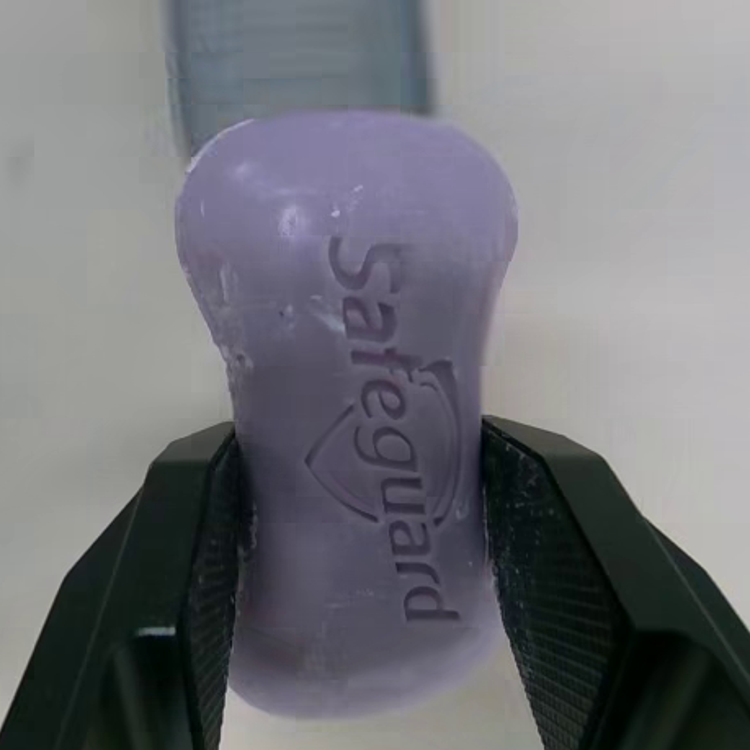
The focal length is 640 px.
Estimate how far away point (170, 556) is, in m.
0.07
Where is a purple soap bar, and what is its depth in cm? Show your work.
Position in the image: (345, 237)
Endpoints: (346, 113), (346, 714)
Span in the image = 714 - 113 = 601 px
True span ≈ 8.2 cm
Depth = focal length × true span / span in the image = 640 × 8.2 / 601 = 8.7 cm
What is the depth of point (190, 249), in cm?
8.5
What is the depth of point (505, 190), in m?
0.09
